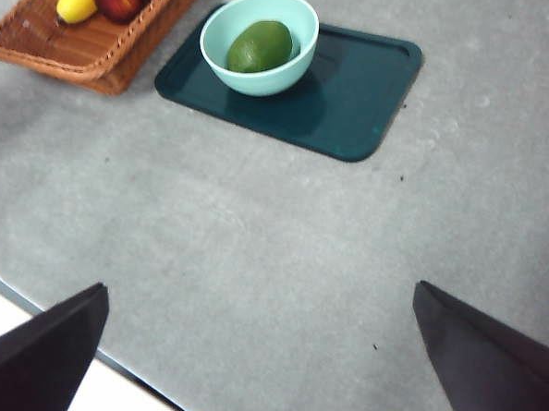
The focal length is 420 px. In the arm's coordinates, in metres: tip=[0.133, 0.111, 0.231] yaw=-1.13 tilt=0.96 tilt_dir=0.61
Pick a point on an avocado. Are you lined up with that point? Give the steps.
Avocado: at (259, 47)
Going straight down, the gripper lands at: (329, 395)
Gap right in the picture ≈ -0.037 m
Gap up in the picture ≈ 0.305 m
Picture right, in the arm's axes = (cos(yaw), sin(yaw)) = (cos(-1.13), sin(-1.13)) = (0.427, -0.904)
Picture up, in the arm's axes = (-sin(yaw), cos(yaw)) = (0.904, 0.427)
Move = gap right × picture right + gap up × picture up = -0.037 × (0.427, -0.904) + 0.305 × (0.904, 0.427) = (0.260, 0.164) m
New position = tip + move = (0.133, 0.111) + (0.260, 0.164) = (0.393, 0.275) m
Length of the move = √(0.260² + 0.164²) = 0.307 m
Lined up (within 0.02 m)? 0.307 ≥ 0.02, so no
